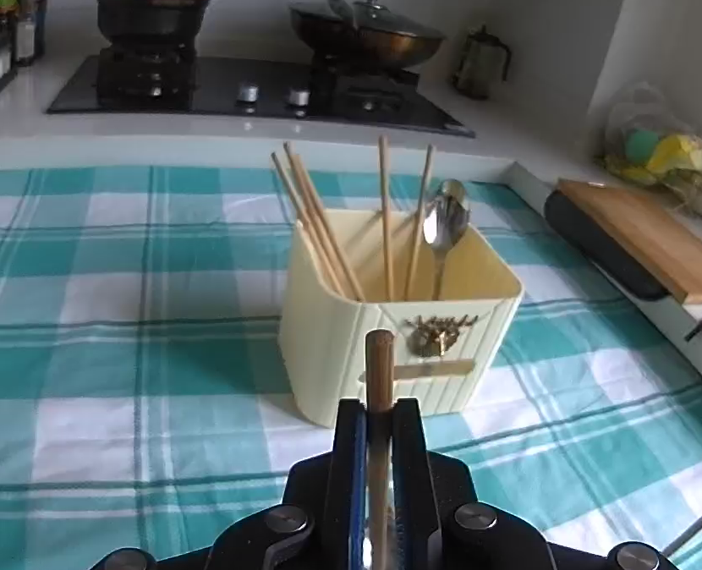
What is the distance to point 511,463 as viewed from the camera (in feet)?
1.310

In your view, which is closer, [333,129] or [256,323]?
[256,323]

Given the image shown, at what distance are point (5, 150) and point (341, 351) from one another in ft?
1.920

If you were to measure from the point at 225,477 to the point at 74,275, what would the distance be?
28.1 centimetres

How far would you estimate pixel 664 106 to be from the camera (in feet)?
2.991

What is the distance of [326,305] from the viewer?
0.343 m

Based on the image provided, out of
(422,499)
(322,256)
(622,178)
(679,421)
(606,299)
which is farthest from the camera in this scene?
(622,178)

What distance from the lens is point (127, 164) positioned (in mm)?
674

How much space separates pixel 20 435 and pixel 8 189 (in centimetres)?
41.2

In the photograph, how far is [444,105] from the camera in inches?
44.08

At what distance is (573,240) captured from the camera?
73.4 cm

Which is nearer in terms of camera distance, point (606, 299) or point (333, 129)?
point (606, 299)

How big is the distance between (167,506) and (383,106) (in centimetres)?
83.8

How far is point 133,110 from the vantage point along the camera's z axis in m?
0.730

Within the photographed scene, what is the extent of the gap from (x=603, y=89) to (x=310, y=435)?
946 mm

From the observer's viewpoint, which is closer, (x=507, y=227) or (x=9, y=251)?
(x=9, y=251)

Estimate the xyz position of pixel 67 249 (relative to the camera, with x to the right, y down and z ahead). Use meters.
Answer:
(-0.313, -0.039, 0.515)

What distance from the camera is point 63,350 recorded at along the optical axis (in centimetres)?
40.0

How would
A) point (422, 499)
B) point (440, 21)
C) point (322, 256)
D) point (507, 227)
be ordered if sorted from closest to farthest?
point (422, 499)
point (322, 256)
point (507, 227)
point (440, 21)

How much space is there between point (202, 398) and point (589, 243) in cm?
57.9

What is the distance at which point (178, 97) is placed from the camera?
810mm

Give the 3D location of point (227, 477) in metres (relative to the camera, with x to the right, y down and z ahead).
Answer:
(-0.087, 0.135, 0.344)

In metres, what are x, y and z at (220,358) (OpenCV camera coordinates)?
(-0.113, 0.063, 0.438)
